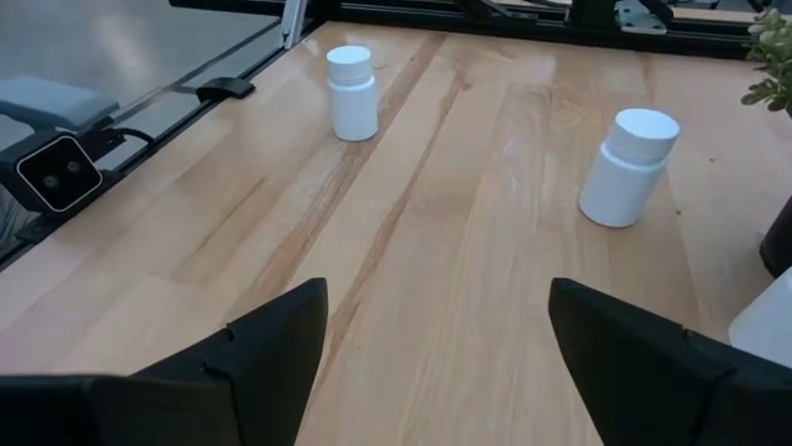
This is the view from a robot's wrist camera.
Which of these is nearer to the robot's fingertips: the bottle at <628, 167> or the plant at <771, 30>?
the bottle
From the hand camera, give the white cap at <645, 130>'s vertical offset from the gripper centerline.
up by 2.5 cm
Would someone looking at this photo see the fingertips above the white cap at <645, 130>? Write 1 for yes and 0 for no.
0
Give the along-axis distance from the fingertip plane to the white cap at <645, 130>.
14.3 cm
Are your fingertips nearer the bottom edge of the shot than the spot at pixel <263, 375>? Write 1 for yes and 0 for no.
0
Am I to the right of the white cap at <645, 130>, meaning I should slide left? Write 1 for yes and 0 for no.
0
